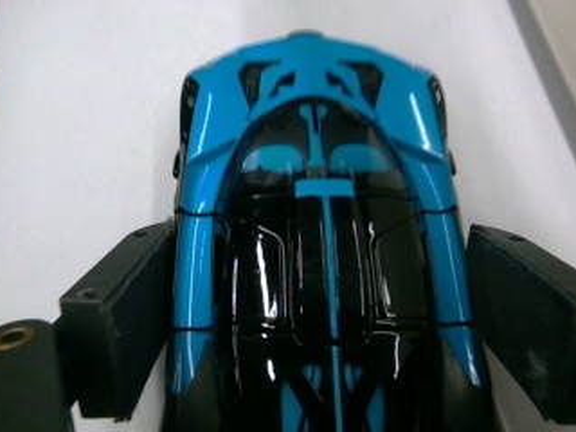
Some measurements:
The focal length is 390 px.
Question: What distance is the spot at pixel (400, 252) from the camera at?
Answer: about 7.4 cm

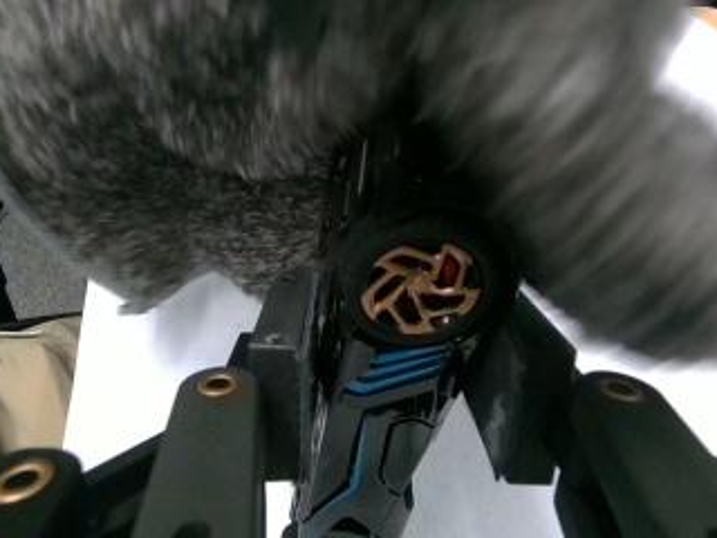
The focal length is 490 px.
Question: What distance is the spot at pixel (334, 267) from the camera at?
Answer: about 8.1 cm

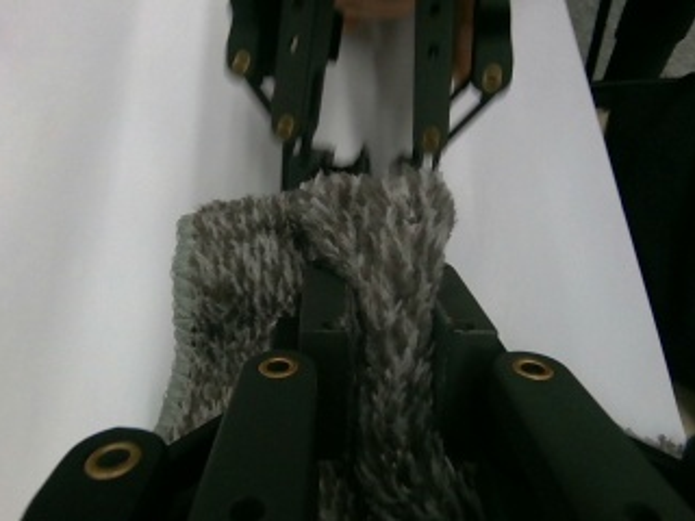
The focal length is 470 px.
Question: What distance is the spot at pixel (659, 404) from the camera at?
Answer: about 16.8 cm

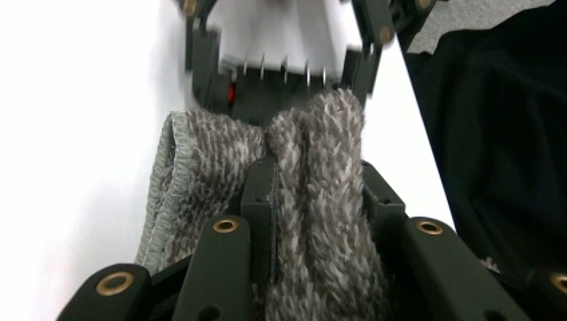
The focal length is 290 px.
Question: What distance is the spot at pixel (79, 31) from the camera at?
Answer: about 16.6 cm

